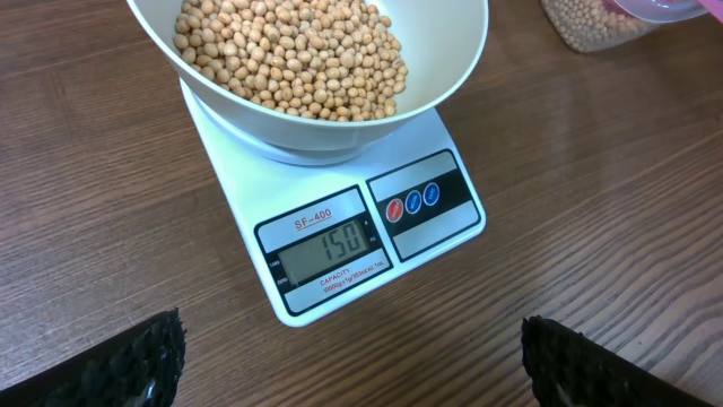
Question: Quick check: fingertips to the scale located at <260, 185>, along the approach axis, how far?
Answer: 0.123 metres.

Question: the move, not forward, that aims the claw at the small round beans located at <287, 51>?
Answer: 0.039 metres to the left and 0.060 metres up.

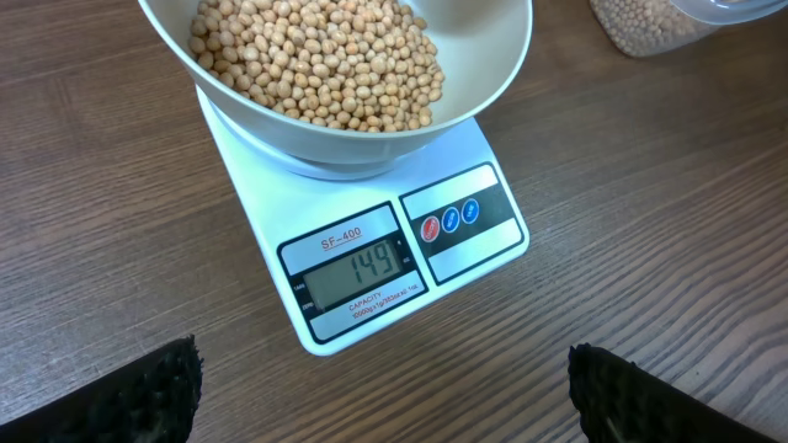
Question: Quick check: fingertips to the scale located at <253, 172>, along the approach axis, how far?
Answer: 0.130 metres.

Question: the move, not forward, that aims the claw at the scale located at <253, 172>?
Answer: 0.074 metres to the left and 0.003 metres up.

